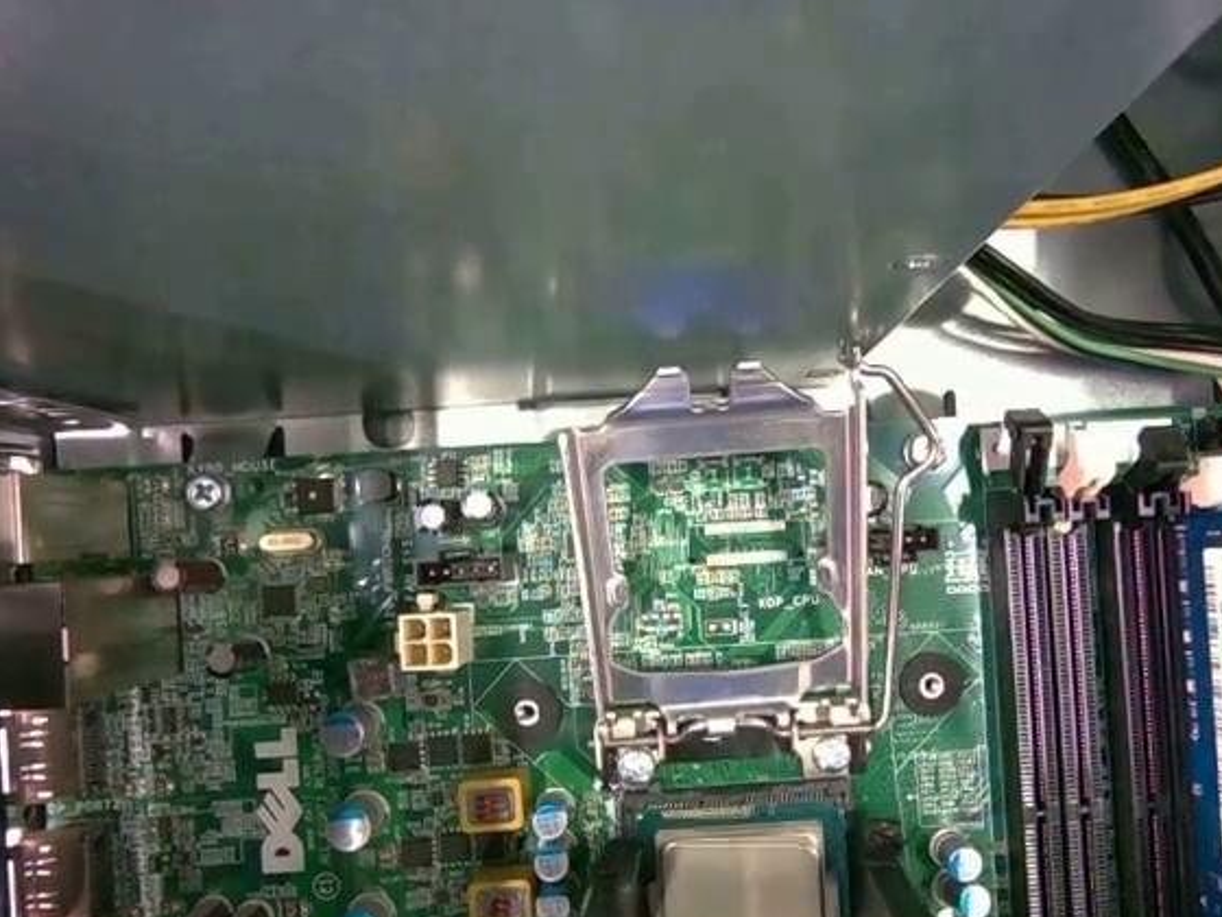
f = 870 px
Depth to the metal bracket near 764,418, please. Answer in mm. Reply in plain English.
139 mm, roughly.
Jaw opening for the metal bracket near 764,418 (mm)? Reply in plain English.
48 mm, roughly.
In this picture, how far from the camera is the green motherboard near 332,544 (mm)? Reply in plain English.
158 mm or so.
